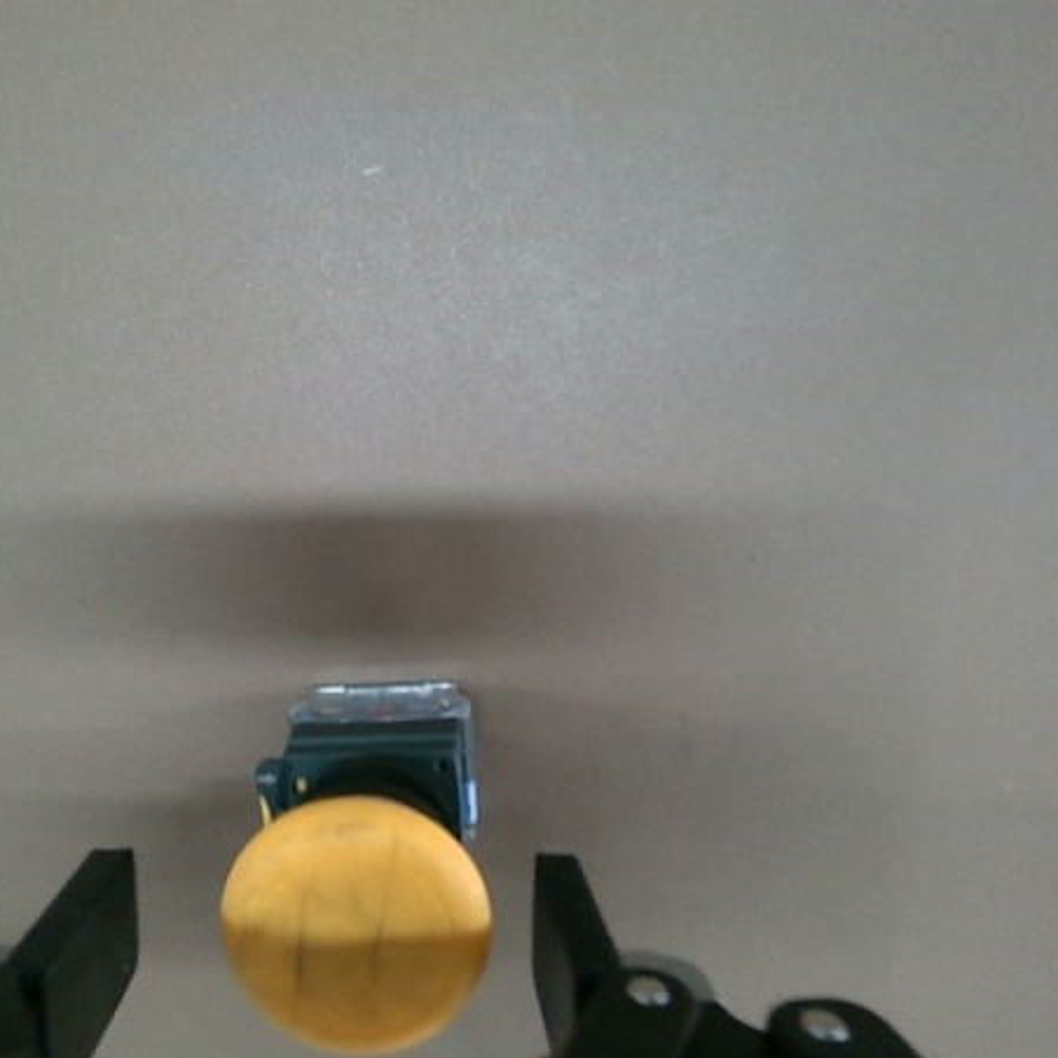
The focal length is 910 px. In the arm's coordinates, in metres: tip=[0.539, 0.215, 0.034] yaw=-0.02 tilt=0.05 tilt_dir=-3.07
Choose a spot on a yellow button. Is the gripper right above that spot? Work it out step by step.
Yellow button: pixel (359, 918)
Where the gripper would land: (341, 895)
Offset right in the image ≈ 0.007 m
Offset up in the image ≈ 0.015 m (measured in the arm's xy plane; from this camera angle, the point appears below the landing spot)
Image right, in the arm's axes = (cos(yaw), sin(yaw)) = (cos(-0.02), sin(-0.02)) = (1.000, -0.020)
Image up, in the arm's axes = (-sin(yaw), cos(yaw)) = (0.020, 1.000)
Move = offset right × image right + offset up × image up = 0.007 × (1.000, -0.020) + 0.015 × (0.020, 1.000) = (0.007, 0.015) m
New position = tip + move = (0.539, 0.215) + (0.007, 0.015) = (0.546, 0.230) m
Length of the move = √(0.007² + 0.015²) = 0.017 m
Lined up (within 0.02 m)? 0.017 < 0.02, so yes
